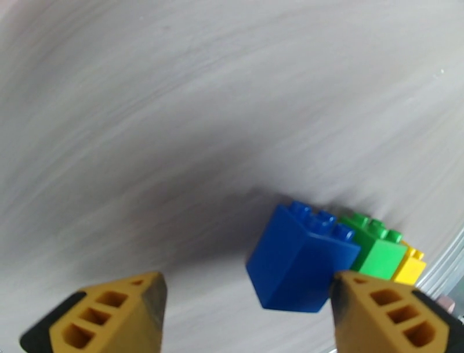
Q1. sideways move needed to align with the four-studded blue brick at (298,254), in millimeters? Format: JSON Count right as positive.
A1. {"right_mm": 19}

